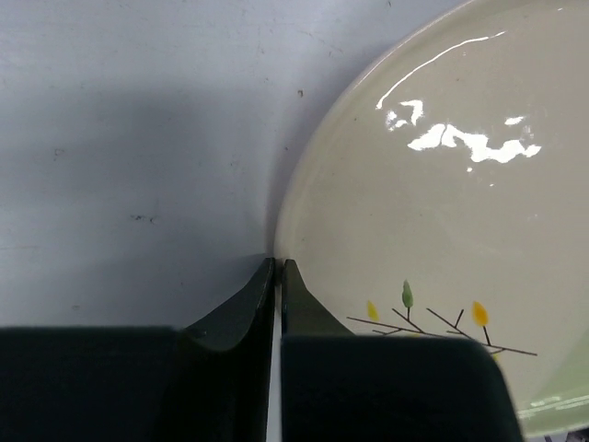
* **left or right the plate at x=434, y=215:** Right.
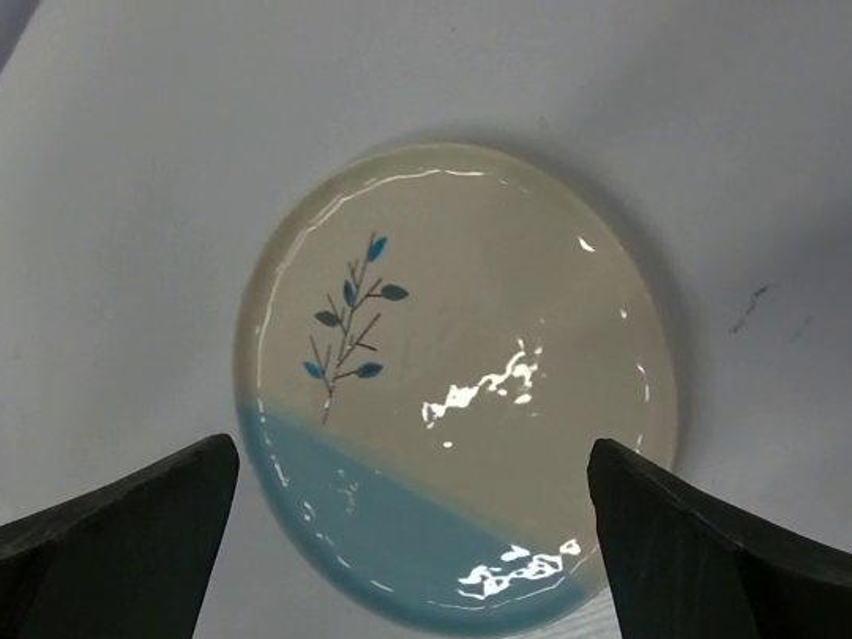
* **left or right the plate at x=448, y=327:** Right.
